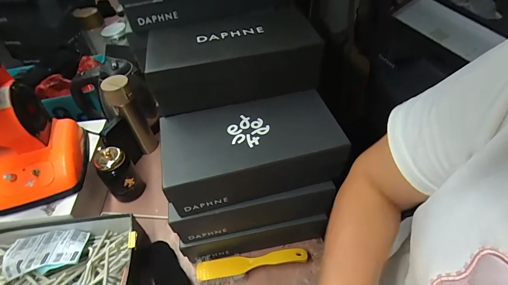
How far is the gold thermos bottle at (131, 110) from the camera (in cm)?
78.5
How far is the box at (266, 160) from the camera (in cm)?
51.5
